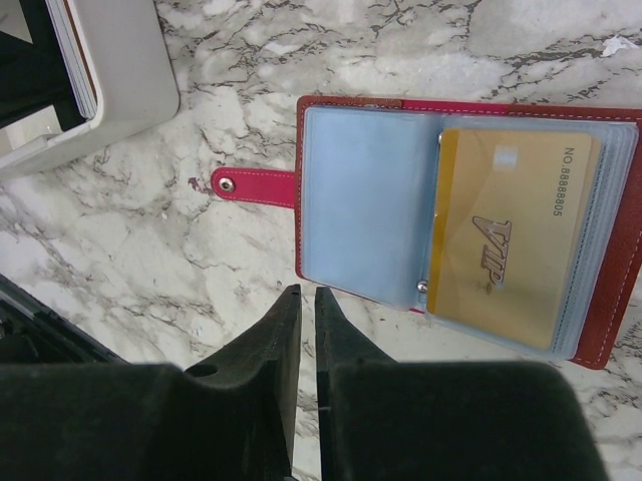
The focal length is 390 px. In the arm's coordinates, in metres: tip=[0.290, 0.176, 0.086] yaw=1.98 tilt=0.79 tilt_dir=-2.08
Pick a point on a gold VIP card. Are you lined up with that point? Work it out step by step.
Gold VIP card: pixel (514, 189)
Going straight down, the gripper lands at: (376, 253)
Gap right in the image ≈ 0.061 m
Gap up in the image ≈ 0.037 m
Image right, in the arm's axes = (cos(yaw), sin(yaw)) = (cos(1.98), sin(1.98)) = (-0.398, 0.917)
Image up, in the arm's axes = (-sin(yaw), cos(yaw)) = (-0.917, -0.398)
Move = gap right × image right + gap up × image up = 0.061 × (-0.398, 0.917) + 0.037 × (-0.917, -0.398) = (-0.058, 0.041) m
Target = tip + move = (0.290, 0.176) + (-0.058, 0.041) = (0.232, 0.217) m
Length of the move = √((-0.058)² + 0.041²) = 0.071 m
Lined up (within 0.02 m)? 0.071 ≥ 0.02, so no
